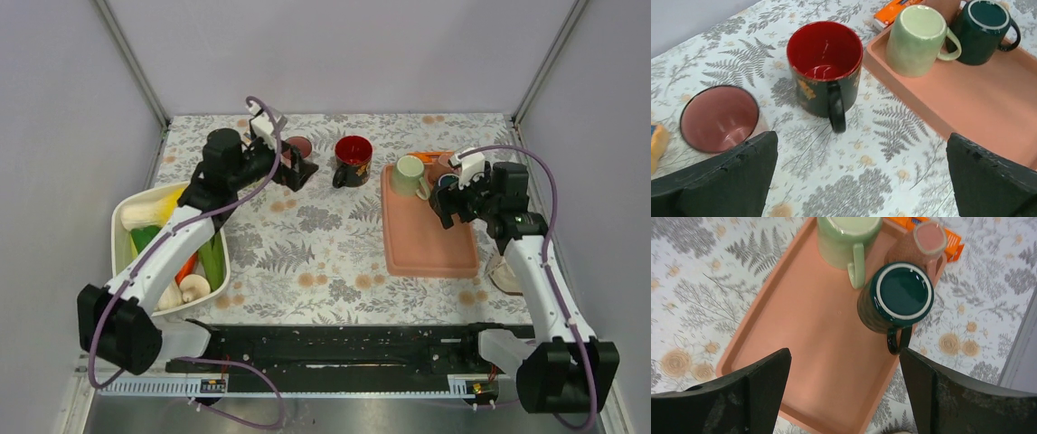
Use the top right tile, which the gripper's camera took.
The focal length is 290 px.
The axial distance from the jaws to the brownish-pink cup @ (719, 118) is 136 mm.
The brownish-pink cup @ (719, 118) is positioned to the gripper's left.
